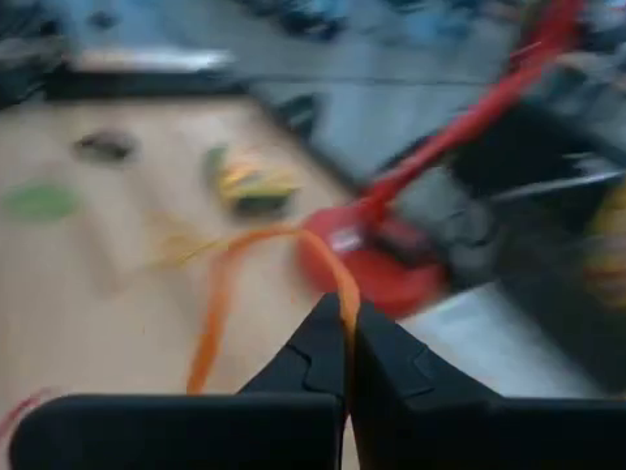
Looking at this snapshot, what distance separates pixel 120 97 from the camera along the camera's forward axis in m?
0.58

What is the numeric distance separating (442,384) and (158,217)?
401 millimetres

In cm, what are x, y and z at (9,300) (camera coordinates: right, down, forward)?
(-22.5, 4.9, 30.8)

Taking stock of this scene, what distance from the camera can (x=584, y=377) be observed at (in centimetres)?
19.9

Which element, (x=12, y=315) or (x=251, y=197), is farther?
(x=251, y=197)

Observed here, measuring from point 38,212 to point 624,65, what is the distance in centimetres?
301.1

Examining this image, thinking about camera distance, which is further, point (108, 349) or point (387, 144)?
point (387, 144)

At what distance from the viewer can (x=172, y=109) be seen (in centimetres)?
59.9

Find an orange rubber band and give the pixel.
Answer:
(211, 323)

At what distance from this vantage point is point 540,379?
0.20m

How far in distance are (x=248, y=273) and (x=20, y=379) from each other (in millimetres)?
190

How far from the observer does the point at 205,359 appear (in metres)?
0.32

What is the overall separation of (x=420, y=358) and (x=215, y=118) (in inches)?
23.54

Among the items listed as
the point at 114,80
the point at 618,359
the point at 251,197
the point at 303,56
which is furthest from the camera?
the point at 303,56

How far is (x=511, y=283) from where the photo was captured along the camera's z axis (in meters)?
0.22

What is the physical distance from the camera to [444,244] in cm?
44.0

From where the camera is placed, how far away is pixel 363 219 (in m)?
0.41

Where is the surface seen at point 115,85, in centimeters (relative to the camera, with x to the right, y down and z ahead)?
(-27.2, -20.5, 57.5)
